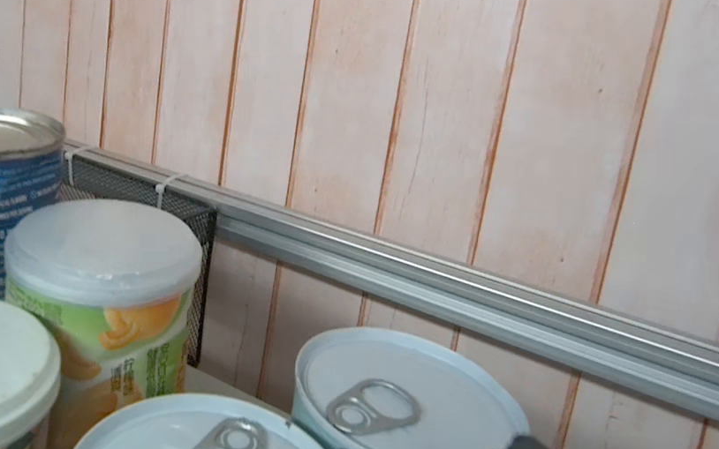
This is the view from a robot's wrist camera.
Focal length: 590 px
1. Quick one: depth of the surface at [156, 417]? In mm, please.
174 millimetres from the camera.
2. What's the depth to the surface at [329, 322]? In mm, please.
Close to 496 millimetres.
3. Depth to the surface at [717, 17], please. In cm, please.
Maybe 37.7 centimetres.
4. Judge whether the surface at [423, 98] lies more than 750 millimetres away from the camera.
no
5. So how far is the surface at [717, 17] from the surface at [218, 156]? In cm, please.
It comes to 34.2 centimetres.
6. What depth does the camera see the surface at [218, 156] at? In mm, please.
It's about 497 millimetres away.
